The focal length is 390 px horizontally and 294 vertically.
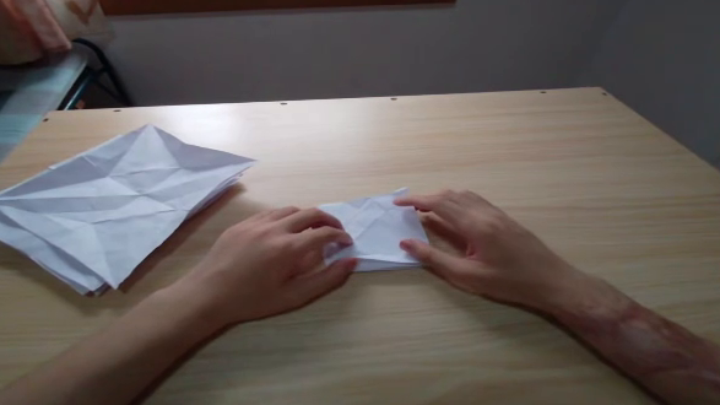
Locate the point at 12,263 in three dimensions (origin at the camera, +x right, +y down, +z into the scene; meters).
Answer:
(-0.337, 0.077, 0.380)

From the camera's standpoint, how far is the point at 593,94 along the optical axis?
2.129 ft

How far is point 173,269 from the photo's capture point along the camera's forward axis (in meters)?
0.387

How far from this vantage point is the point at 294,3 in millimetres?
972

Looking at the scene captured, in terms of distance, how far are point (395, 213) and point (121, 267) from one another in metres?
0.268

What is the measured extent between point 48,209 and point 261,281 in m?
0.274

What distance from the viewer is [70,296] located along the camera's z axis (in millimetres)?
362

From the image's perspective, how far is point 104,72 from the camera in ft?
3.287

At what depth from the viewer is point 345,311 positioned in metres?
0.363

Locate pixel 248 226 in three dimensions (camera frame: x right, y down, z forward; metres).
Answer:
(-0.099, 0.027, 0.352)

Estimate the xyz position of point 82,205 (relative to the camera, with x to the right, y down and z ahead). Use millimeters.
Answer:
(-303, 4, 419)

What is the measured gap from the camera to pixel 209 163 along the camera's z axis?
459mm

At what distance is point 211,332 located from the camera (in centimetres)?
32.5

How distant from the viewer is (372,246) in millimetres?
407
